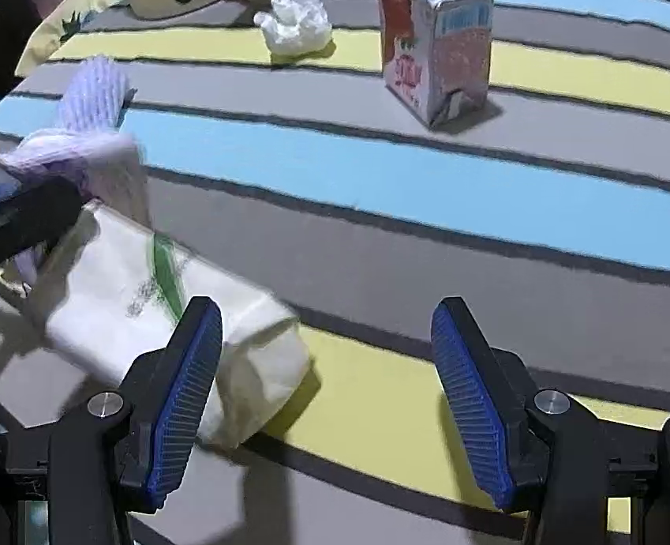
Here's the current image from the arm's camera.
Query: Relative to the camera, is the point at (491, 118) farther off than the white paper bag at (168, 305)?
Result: yes
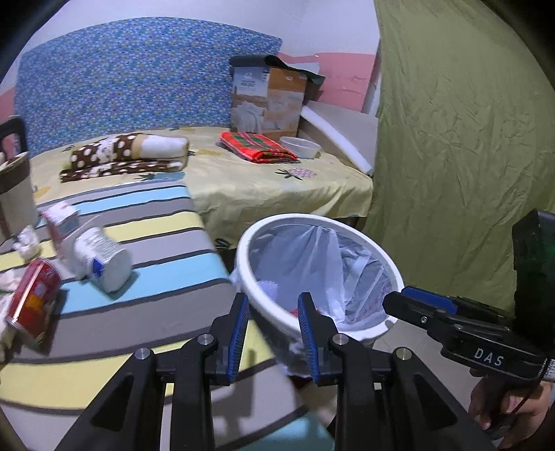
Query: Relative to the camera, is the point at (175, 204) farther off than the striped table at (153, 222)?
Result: yes
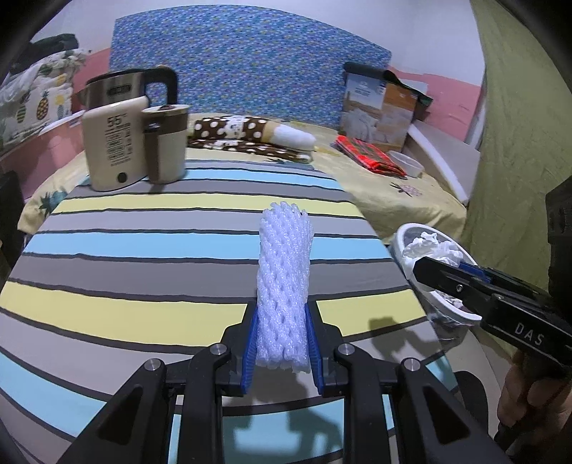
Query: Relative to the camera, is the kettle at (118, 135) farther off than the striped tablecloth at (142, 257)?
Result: yes
